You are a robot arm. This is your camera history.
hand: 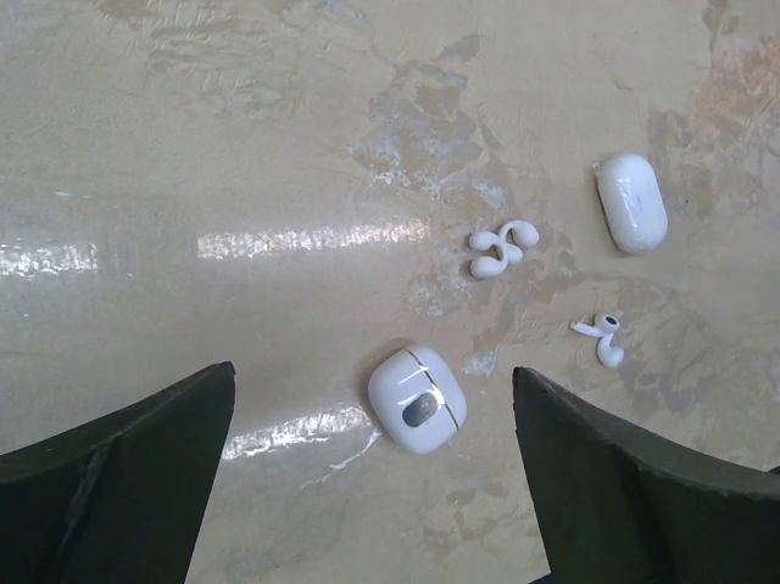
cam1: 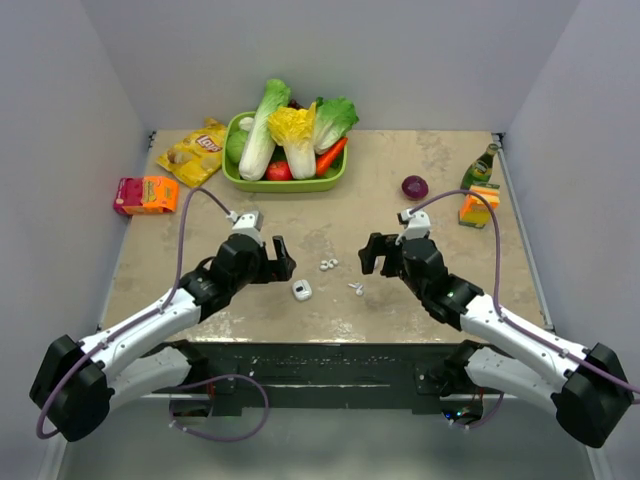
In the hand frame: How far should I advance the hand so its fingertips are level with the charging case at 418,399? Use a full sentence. Depth-wise, along the approach, the charging case at 418,399 lies in front of the fingers by 39 mm.
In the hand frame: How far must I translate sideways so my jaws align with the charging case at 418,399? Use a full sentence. The left/right gap between the gripper fingers and the charging case at 418,399 measures 19 mm to the right.
